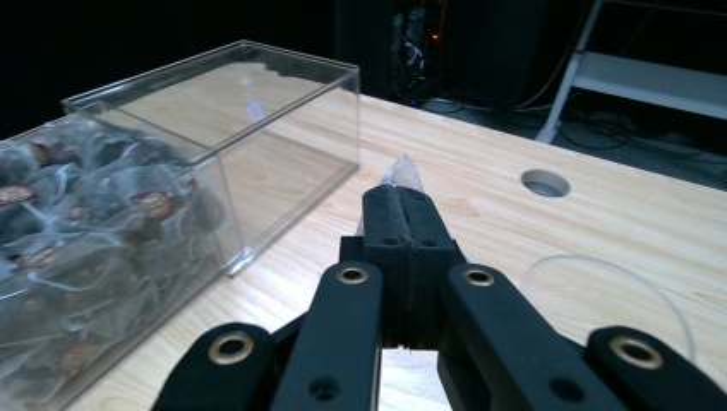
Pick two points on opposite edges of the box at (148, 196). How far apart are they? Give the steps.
Real size ≈ 17.8 cm
Edge pixels: (73, 97), (211, 278)
Size in pixels = √((211 - 73)² + (278 - 97)²) = 228 px
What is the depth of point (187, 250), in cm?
25.6
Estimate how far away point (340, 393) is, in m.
0.047
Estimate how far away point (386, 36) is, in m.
1.446
